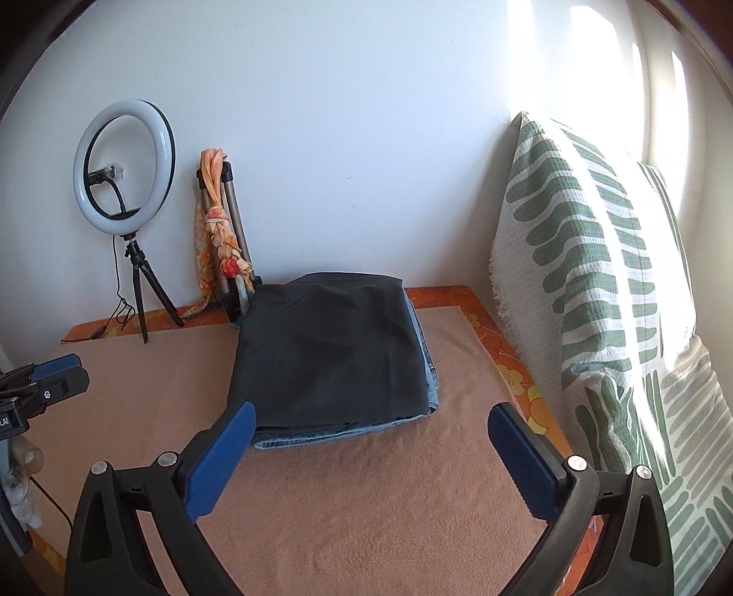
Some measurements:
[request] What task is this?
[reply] Probably folding or stacking clothes
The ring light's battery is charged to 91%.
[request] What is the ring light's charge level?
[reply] The ring light is charged to 91%.
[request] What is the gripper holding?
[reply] The gripper in front isn't holding anything.
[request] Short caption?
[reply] Folded dark clothing on a covered table
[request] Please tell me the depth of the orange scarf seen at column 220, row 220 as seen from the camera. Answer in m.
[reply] approximately 0.378 m
